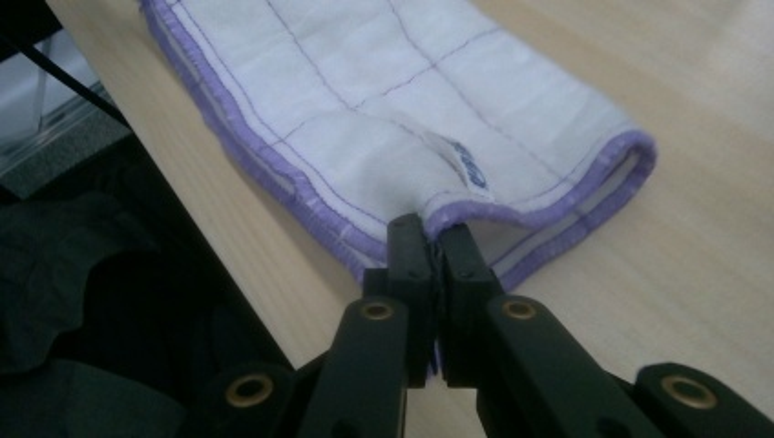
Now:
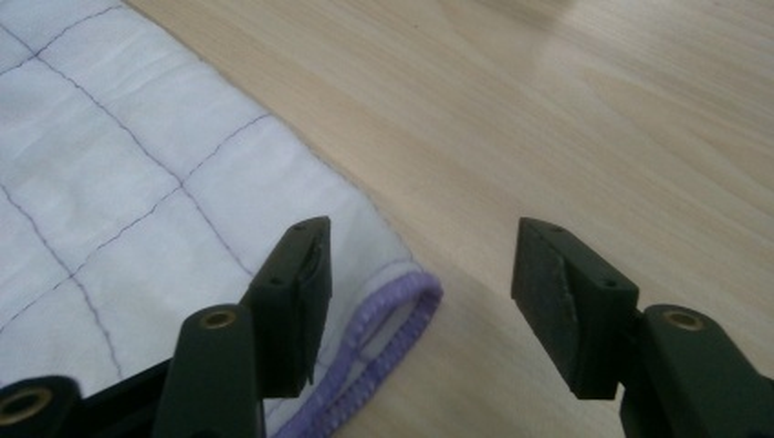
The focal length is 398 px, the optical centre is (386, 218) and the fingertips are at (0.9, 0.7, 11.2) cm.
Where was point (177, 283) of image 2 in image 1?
[435, 126]
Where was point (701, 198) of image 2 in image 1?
out of view
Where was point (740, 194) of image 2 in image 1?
out of view
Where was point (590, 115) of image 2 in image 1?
out of view
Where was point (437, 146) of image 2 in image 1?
[645, 68]
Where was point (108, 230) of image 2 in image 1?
[378, 87]
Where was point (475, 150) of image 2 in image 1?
[679, 74]
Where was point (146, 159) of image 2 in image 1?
[407, 42]
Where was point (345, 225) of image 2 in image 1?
[574, 107]
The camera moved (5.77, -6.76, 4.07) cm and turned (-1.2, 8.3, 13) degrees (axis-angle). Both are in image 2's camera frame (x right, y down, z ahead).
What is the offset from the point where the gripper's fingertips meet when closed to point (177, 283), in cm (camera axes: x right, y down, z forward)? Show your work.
Match in image 1: (435, 126)
Lens distortion: small
With the camera's turn undone = (435, 126) rotated by (1.2, -8.3, -13) degrees = (355, 115)
Shift in x = 355 − 177 = 178 px
Pixels from centre = 355 − 386 = -31 px
Depth = (focal length × move right − pixels from centre × move ahead) / shift = (398 × 5.77 − (-31) × 4.07) / 178 = (2296.46 − (-126.17)) / 178 = 2422.63 / 178 = 13.6 cm
Right of the camera = (x − centre x) × depth / focal length = (177 − 386) × 13.6 / 398 = -7.1 cm
Down from the camera = (y − centre y) × depth / focal length = (283 − 218) × 13.6 / 398 = 2.2 cm
Offset = (right, down, depth) − fingertips = (-7.1, 2.2, 13.6) − (0.9, 0.7, 11.2) = (-8.0, 1.5, 2.4) cm
Would closing now pinch that exact spot? no
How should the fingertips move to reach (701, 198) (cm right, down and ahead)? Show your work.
Match in image 1: out of view, so can't triangulate
Depth ≈ 13.9 cm
Right of the camera = (x − centre x) × depth / focal length = (701 − 386) × 13.9 / 398 = 11.0 cm
Down from the camera = (y − centre y) × depth / focal length = (198 − 218) × 13.9 / 398 = -0.7 cm
Offset = (right, down, depth) − fingertips = (11.0, -0.7, 13.9) − (0.9, 0.7, 11.2) = (10.1, -1.4, 2.7) cm
Would closing now pinch that exact spot? no
